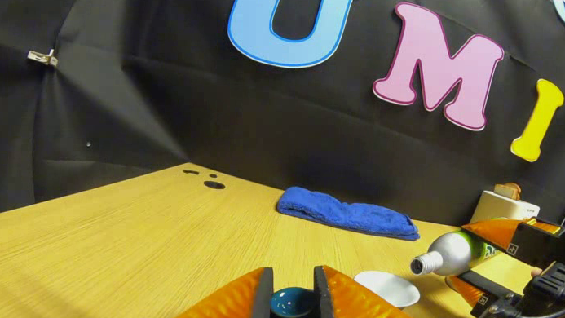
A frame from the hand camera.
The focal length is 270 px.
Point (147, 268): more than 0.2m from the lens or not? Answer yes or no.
Yes.

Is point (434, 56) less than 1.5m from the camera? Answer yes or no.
Yes.

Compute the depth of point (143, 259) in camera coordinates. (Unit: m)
Close to 0.259m.

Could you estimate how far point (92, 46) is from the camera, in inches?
Around 20.0in.

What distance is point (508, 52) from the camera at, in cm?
Point (508, 52) sits about 55.1cm away.

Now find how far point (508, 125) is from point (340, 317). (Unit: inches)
Somewhere around 35.5in.

